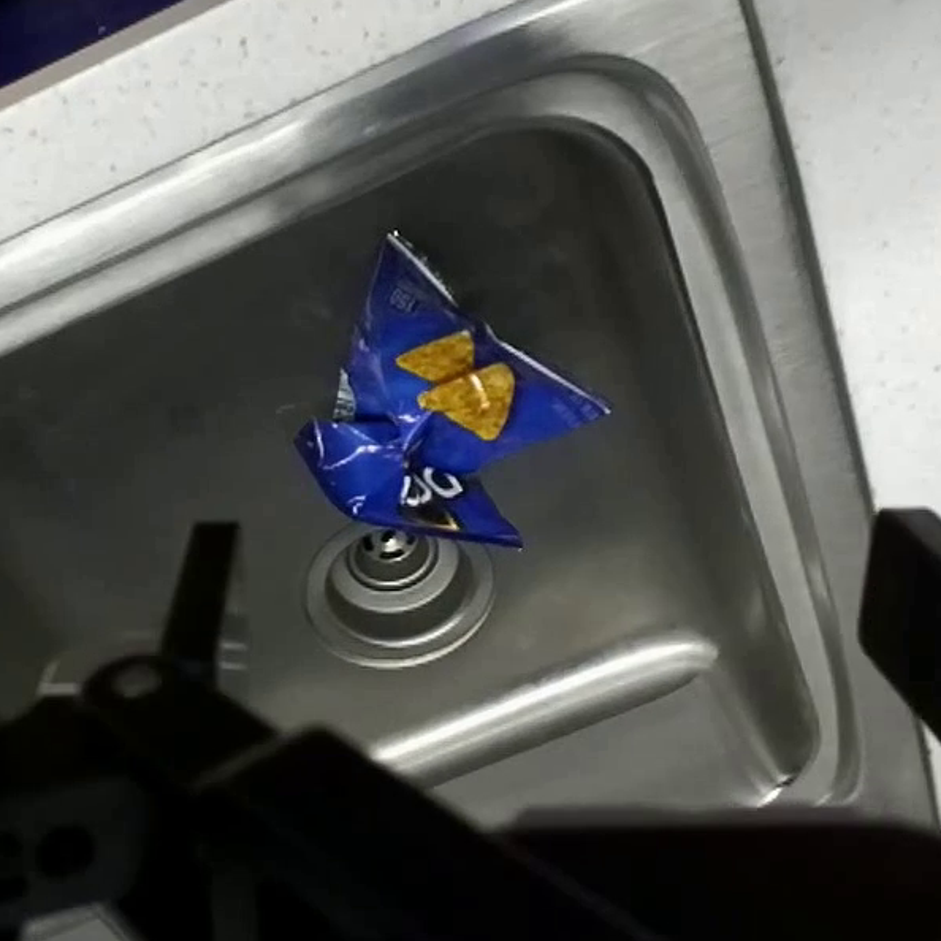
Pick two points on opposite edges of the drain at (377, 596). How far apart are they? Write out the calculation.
Real size ≈ 11.1 cm
Endpoints: (307, 589), (488, 609)
Apparent size = sqrt((488 - 307)^2 + (609 - 589)^2) = 182 px
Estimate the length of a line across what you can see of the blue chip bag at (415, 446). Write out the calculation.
Real size ≈ 11.2 cm
Endpoints: (367, 521), (491, 332)
Apparent size = sqrt((491 - 367)^2 + (521 - 332)^2) = 226 px
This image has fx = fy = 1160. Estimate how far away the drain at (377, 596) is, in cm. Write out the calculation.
Depth = focal length * real size / apparent size = 1160 * 11.1 / 182 = 70.7 cm
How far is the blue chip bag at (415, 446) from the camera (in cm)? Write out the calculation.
Depth = focal length * real size / apparent size = 1160 * 11.2 / 226 = 57.5 cm
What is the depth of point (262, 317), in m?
0.58
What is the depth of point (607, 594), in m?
0.69
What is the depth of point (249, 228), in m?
0.42
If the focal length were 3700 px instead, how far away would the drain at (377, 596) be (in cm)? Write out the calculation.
Depth = focal length * real size / apparent size = 3700 * 11.1 / 182 = 225.7 cm
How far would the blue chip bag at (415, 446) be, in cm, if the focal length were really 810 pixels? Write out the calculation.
Depth = focal length * real size / apparent size = 810 * 11.2 / 226 = 40.1 cm
